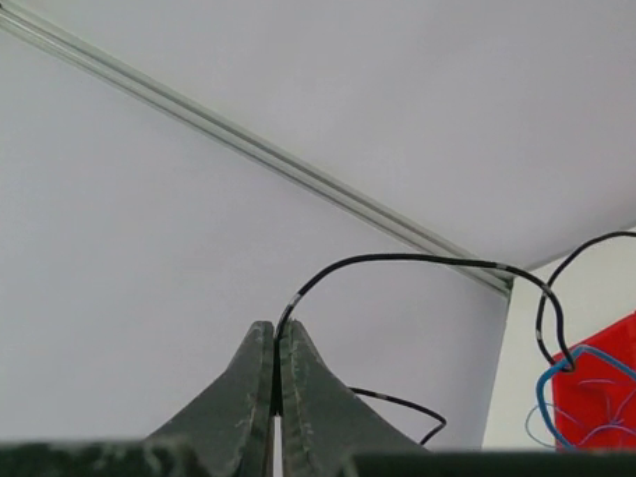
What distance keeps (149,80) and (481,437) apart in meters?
0.784

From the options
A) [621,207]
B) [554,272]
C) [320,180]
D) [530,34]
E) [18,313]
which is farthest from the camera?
[320,180]

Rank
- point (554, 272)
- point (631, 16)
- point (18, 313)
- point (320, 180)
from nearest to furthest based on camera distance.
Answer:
point (631, 16)
point (18, 313)
point (554, 272)
point (320, 180)

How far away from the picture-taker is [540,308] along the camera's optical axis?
909 mm

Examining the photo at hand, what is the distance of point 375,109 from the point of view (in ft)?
2.810

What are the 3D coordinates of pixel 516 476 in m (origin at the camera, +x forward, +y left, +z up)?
(0.032, -0.011, -0.013)

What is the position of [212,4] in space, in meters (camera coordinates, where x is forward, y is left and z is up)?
(0.803, 0.141, 0.310)

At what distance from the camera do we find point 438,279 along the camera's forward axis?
105.8 centimetres

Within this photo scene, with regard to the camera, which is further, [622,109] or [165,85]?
[165,85]

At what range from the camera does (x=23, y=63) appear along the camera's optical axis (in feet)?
3.067

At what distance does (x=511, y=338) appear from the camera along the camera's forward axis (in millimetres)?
978

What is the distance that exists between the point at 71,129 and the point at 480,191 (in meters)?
0.633

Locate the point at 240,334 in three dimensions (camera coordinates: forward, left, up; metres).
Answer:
(0.881, 0.115, -0.141)

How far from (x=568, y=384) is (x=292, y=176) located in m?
0.526

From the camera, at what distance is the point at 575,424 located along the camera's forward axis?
678mm

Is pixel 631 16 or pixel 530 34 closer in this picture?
pixel 631 16

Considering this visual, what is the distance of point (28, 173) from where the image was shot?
0.867 metres

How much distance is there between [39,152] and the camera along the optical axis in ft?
2.902

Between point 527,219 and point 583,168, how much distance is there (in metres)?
0.138

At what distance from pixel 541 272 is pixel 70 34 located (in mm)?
852

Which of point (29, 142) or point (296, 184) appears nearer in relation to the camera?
point (29, 142)

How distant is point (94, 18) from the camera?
35.46 inches

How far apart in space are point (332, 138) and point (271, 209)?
0.501ft
